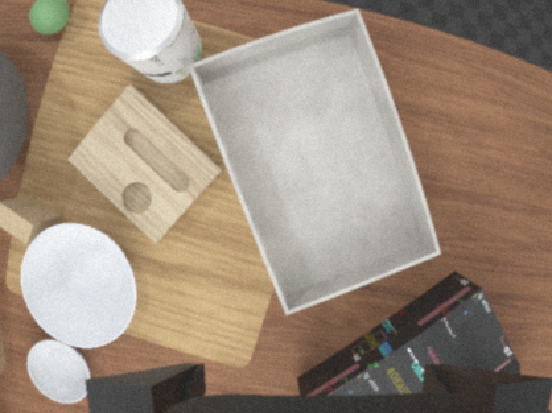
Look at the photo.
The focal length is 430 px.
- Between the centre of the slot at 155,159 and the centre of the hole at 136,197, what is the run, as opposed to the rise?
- around 42 millimetres
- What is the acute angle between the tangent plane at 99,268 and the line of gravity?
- around 90 deg
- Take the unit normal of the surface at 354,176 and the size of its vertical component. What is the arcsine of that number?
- around 90 deg
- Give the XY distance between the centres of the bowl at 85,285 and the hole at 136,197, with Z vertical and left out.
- around 100 millimetres
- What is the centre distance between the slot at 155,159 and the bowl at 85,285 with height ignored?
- around 141 millimetres
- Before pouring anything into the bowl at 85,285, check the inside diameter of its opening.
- around 123 millimetres
